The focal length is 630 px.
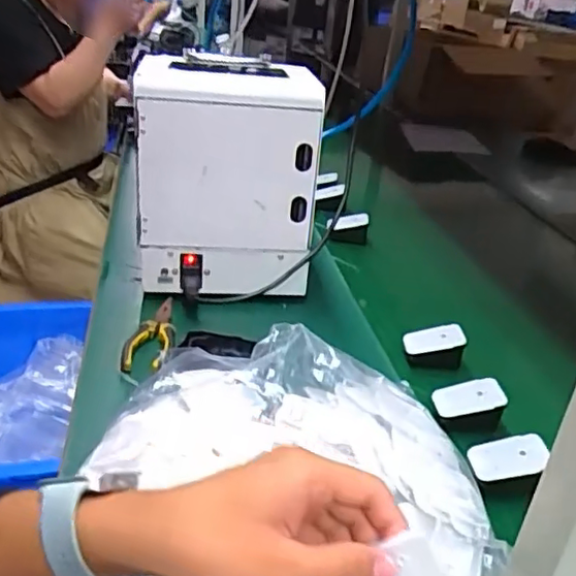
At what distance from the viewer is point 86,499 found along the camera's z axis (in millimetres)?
326

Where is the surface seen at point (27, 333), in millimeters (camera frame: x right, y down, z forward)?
(-419, 74, 1021)

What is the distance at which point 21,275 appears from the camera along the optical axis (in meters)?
1.598

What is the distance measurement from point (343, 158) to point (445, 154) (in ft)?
0.973

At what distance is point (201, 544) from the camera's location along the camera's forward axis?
298mm

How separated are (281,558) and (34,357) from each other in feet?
2.280

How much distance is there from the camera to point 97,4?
145.8 cm

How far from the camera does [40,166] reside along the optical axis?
5.067ft

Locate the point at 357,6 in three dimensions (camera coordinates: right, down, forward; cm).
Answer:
(28.0, -112.8, 258.7)

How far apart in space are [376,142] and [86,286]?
900mm

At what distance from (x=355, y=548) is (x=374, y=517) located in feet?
0.076

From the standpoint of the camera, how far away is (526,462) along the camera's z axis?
560 mm

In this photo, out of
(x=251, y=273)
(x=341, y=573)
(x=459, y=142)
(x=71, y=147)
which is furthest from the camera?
(x=459, y=142)

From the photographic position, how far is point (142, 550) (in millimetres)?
304

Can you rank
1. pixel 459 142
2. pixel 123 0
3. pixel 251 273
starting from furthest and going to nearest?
pixel 459 142
pixel 123 0
pixel 251 273

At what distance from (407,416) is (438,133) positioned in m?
1.377

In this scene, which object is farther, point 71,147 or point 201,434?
point 71,147

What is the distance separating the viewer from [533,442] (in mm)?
573

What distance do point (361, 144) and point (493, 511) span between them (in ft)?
4.724

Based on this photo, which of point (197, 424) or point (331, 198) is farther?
point (331, 198)

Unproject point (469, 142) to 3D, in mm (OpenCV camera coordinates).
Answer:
(476, -380, 1677)

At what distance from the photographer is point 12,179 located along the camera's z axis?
1541 millimetres

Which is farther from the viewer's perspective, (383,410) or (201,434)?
(383,410)
